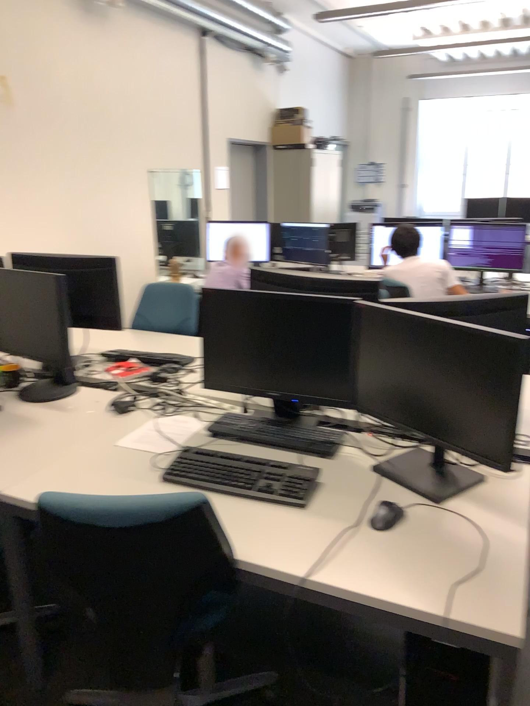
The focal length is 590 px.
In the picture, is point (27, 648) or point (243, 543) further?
point (27, 648)

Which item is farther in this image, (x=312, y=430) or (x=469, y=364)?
(x=312, y=430)

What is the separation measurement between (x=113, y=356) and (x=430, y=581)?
2.06 meters

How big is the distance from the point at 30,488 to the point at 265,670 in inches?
36.6

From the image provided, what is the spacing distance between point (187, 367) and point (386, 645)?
1441mm

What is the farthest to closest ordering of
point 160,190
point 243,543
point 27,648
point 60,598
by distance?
point 160,190 > point 60,598 > point 27,648 > point 243,543

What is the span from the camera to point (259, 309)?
2004 mm

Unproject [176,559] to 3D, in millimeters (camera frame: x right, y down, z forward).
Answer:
(-183, 451, 1234)

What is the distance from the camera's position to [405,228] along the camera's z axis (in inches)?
182

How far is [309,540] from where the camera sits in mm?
1452

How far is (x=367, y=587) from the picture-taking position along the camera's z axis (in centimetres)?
129

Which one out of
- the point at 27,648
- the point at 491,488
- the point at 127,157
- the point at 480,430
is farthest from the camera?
the point at 127,157

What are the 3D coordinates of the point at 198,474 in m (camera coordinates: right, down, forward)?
(-0.19, 0.38, 1.74)

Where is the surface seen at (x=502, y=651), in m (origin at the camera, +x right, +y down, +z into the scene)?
(0.49, 0.62, 1.20)

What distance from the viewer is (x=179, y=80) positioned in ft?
16.2

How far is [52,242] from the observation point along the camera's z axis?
387 centimetres

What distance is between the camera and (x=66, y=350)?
2.43 metres

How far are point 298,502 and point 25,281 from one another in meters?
1.52

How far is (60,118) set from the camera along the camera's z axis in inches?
150

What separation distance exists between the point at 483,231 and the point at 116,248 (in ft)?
9.14

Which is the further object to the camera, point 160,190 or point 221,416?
point 160,190

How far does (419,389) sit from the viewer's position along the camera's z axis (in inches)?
67.4

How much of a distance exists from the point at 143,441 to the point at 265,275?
810 millimetres
